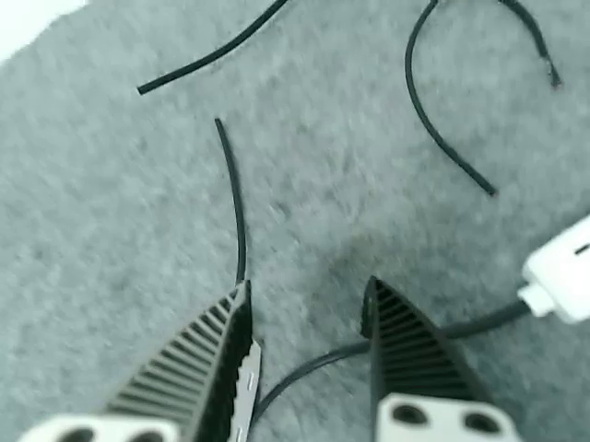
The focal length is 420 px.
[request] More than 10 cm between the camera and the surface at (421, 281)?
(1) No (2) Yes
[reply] (2)
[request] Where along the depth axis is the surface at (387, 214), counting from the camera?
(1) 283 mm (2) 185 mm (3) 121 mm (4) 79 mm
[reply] (2)
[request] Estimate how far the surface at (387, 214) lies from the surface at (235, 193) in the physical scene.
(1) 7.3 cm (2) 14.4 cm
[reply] (1)
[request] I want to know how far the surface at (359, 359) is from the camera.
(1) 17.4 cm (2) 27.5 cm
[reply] (1)
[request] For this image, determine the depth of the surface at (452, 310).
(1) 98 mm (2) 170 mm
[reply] (2)
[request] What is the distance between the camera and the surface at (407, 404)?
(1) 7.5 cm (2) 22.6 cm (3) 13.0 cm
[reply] (1)
